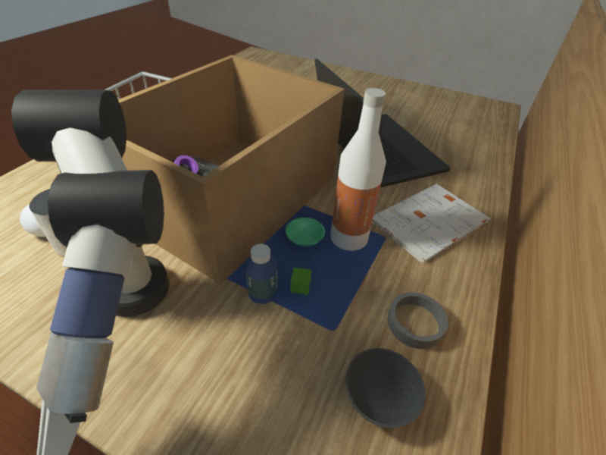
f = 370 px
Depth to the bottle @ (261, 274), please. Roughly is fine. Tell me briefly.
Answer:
Maybe 0.58 m.
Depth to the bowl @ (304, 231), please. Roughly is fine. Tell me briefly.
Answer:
Maybe 0.75 m.
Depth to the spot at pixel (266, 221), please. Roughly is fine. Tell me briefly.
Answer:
Maybe 0.70 m.
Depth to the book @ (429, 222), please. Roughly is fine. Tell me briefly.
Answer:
Maybe 0.78 m.
